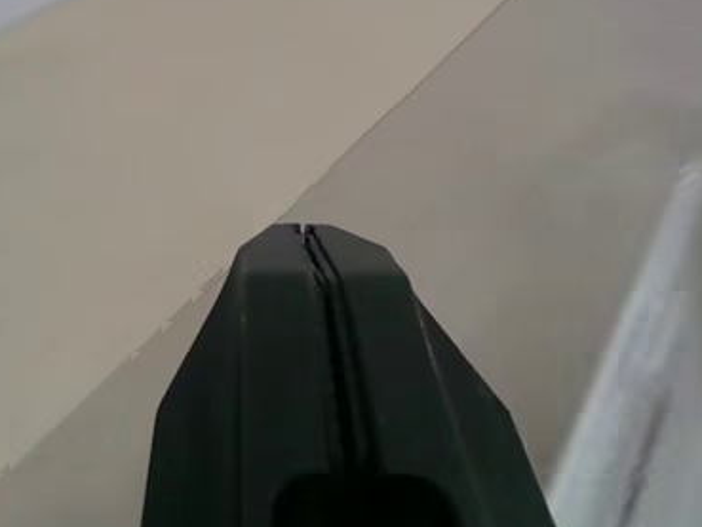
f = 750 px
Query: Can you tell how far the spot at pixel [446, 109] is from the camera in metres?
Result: 0.461 metres.
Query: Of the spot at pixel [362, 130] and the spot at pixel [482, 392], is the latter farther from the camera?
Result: No.
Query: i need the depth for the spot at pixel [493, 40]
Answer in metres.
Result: 0.538 metres.
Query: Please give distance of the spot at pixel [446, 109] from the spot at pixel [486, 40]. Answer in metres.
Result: 0.108 metres.
